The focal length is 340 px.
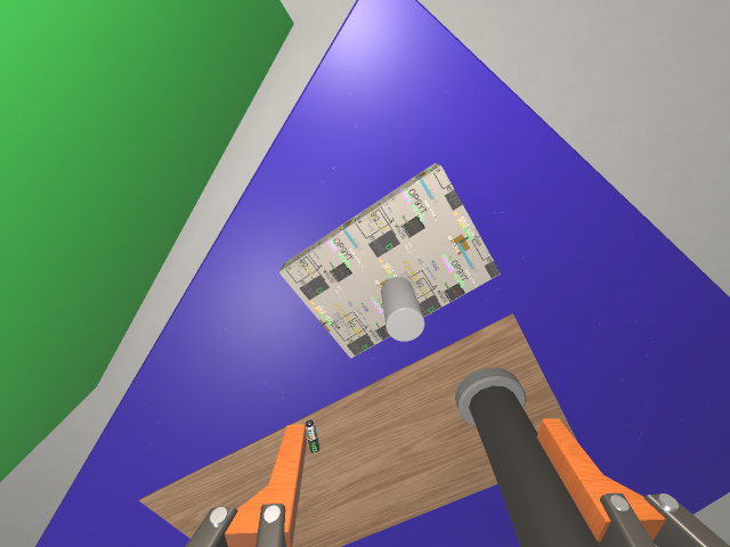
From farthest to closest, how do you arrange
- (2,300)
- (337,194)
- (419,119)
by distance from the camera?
1. (2,300)
2. (337,194)
3. (419,119)

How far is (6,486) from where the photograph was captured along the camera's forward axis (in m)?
1.817

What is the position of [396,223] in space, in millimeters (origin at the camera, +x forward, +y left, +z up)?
(350, -32, 50)

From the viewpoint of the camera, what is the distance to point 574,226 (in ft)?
1.263

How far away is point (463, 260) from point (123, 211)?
785 mm

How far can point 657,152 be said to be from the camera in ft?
4.019

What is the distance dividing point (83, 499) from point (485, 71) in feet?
2.667

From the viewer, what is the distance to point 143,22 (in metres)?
0.489

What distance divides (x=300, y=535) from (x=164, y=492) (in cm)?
23.3

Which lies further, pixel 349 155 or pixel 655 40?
pixel 655 40

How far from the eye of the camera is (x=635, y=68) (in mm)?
1121

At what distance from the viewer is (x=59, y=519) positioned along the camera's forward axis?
0.560 metres

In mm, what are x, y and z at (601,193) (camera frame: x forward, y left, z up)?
(371, -256, 87)

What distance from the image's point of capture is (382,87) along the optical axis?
1.072 ft

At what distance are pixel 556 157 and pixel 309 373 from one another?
0.384 metres

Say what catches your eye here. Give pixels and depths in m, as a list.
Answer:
- cylinder [402,310]: 0.308 m
- battery [311,437]: 0.479 m
- book [386,248]: 0.360 m

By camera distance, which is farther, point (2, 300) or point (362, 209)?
point (2, 300)

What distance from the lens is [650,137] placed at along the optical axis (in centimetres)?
120.5
